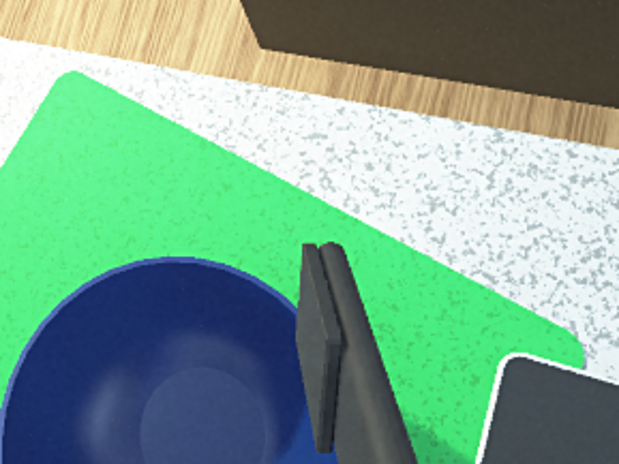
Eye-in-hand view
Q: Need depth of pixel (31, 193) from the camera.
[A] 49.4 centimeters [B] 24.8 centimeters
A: [A] 49.4 centimeters
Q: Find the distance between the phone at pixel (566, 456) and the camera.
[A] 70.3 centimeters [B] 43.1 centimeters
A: [B] 43.1 centimeters
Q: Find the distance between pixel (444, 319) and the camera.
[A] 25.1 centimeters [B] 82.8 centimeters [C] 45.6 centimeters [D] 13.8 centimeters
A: [C] 45.6 centimeters
